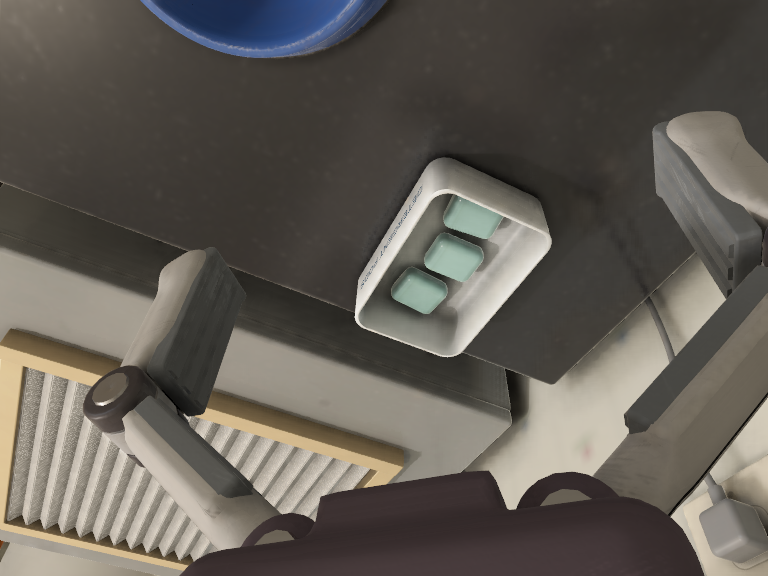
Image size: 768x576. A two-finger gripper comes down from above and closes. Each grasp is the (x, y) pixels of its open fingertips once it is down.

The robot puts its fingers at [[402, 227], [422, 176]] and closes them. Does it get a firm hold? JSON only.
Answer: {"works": false, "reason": "too_narrow"}

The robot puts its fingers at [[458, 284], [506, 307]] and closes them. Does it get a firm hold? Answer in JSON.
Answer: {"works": true}

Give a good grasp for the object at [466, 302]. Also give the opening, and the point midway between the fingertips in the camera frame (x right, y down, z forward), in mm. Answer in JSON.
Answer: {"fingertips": [[376, 229], [447, 259]], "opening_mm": 64, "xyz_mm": [23, -35, 476]}

